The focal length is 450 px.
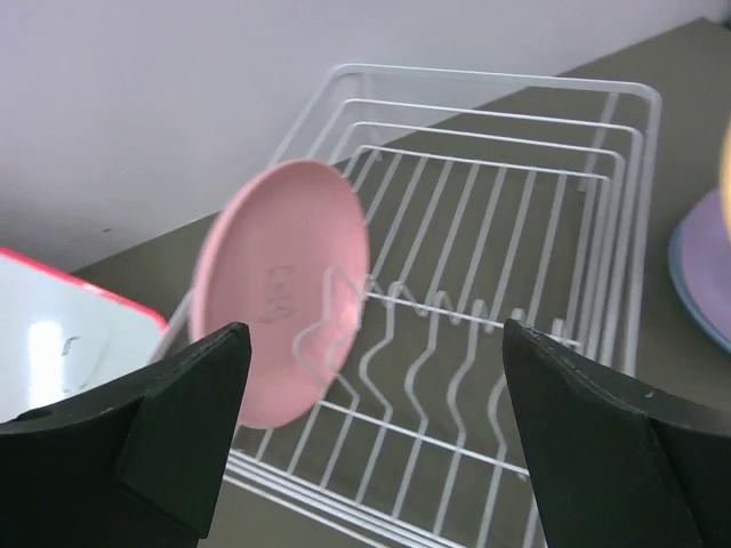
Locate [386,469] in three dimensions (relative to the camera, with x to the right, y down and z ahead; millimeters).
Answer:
(12, 154, 351)

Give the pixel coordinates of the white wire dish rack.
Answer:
(514, 228)

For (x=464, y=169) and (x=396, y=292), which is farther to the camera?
(x=464, y=169)

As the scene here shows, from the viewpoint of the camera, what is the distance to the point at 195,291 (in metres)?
0.257

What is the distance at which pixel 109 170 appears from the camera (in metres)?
0.462

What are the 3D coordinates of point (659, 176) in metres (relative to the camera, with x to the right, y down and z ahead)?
(0.303, -0.103, 0.464)

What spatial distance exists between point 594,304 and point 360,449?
243 mm

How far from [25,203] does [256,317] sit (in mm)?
321

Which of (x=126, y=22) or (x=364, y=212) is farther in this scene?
(x=364, y=212)

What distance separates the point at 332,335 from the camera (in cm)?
39.6

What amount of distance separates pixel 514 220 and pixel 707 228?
0.541 ft

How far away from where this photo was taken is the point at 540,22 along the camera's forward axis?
51.5cm

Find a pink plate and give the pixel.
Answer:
[280,291]

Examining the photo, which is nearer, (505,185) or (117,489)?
(117,489)

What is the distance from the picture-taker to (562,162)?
495 mm

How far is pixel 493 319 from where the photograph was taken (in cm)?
40.6

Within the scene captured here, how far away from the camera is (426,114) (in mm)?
552

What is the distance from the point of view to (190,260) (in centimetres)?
51.0

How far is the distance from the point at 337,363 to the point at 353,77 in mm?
309
